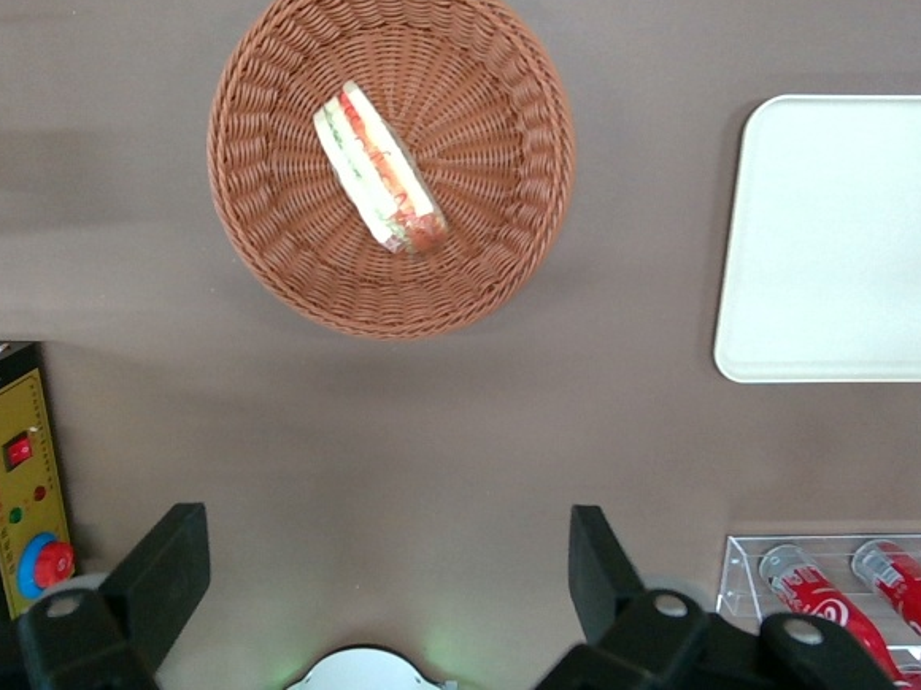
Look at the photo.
The basket at <269, 62> measures 11.4 in across.
